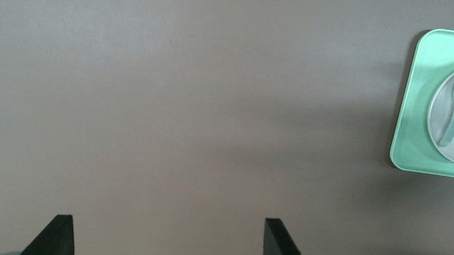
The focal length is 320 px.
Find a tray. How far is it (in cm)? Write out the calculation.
Position in the image: (421, 102)
Edge pixels: (421, 37), (421, 172)
Size in the image = 172 − 37 = 135 px
Actual size ≈ 25.6 cm
Distance from the camera = focal length × actual size ÷ size in the image = 320 × 25.6 ÷ 135 = 60.7 cm
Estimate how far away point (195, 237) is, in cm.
64.7
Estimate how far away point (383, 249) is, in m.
0.65
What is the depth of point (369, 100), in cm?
60.1
